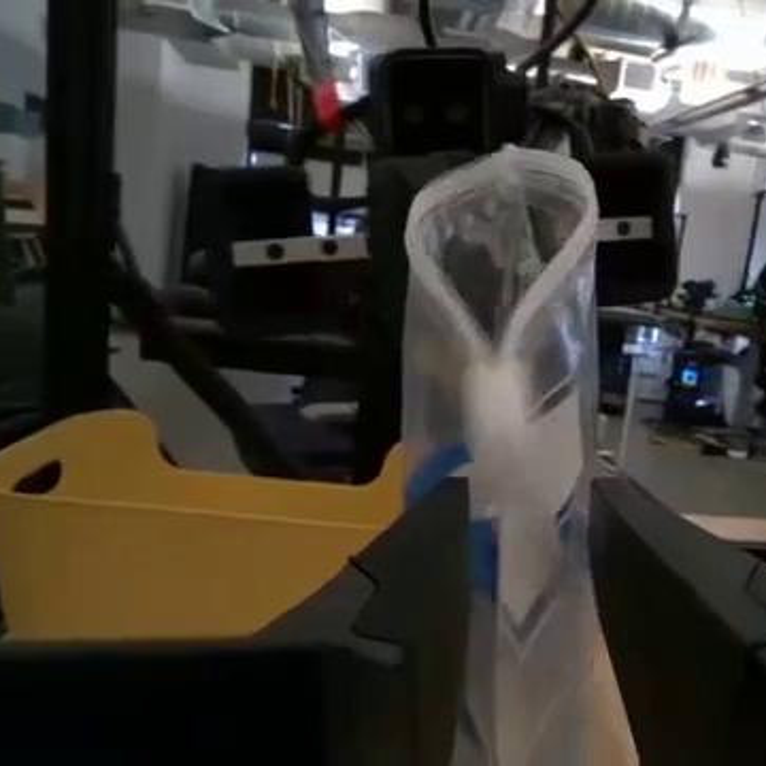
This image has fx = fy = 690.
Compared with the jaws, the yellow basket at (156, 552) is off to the left.
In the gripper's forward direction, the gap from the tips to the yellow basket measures 212 mm.
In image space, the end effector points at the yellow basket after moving down.
